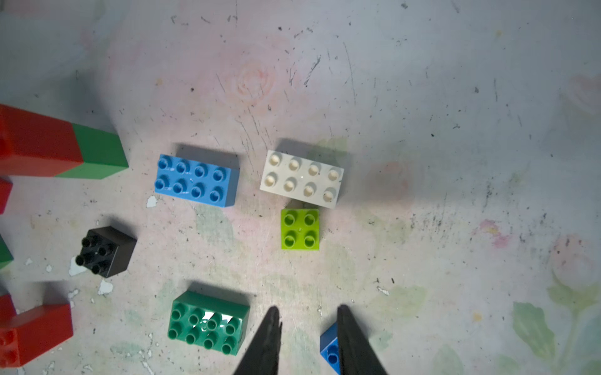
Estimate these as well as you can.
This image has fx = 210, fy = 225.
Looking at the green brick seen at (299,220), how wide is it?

1.2 inches

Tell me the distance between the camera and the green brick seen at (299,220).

6.9 inches

